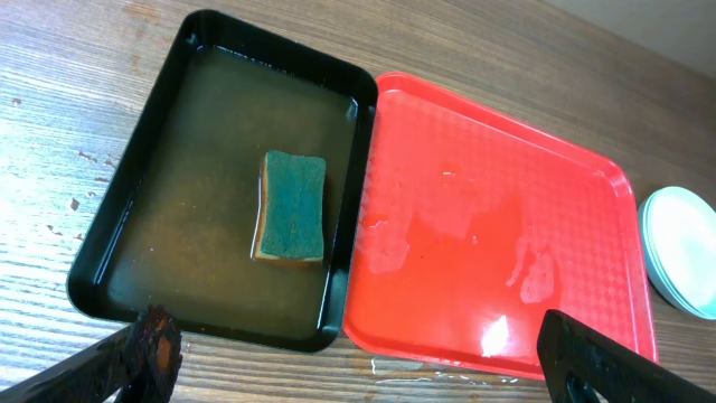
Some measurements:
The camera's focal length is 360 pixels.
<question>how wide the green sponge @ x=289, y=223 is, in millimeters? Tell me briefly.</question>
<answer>To grasp the green sponge @ x=289, y=223, the gripper must open about 51 millimeters.</answer>
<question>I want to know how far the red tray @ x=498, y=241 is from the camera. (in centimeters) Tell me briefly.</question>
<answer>The camera is separated from the red tray @ x=498, y=241 by 40.8 centimeters.</answer>
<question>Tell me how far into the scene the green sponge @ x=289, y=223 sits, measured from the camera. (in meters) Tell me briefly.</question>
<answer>From the viewpoint of this photo, the green sponge @ x=289, y=223 is 0.299 meters away.</answer>
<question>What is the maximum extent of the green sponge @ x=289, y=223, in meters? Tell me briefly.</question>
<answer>The longest measurement of the green sponge @ x=289, y=223 is around 0.091 meters.</answer>
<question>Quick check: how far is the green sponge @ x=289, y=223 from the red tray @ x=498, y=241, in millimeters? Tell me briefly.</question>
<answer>From the green sponge @ x=289, y=223 to the red tray @ x=498, y=241 it is 242 millimeters.</answer>
